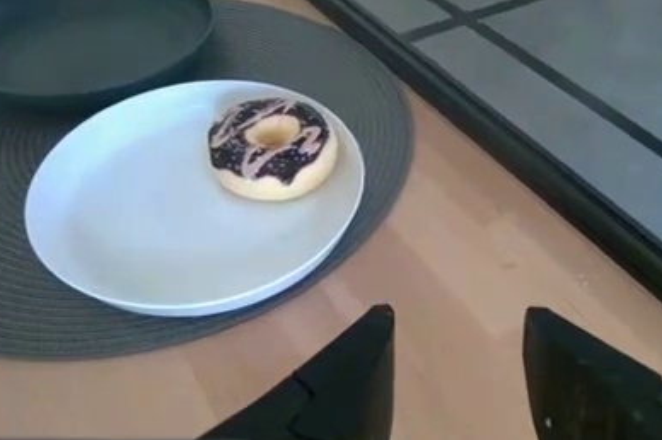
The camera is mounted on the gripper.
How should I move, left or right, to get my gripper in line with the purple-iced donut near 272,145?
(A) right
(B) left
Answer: B
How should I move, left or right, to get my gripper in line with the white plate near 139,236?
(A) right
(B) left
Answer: B
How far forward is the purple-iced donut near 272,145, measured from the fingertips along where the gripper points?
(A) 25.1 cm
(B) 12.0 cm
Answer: A
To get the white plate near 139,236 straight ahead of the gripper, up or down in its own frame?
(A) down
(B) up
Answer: A
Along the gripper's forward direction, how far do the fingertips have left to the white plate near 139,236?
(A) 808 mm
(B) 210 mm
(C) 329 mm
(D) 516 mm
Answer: B
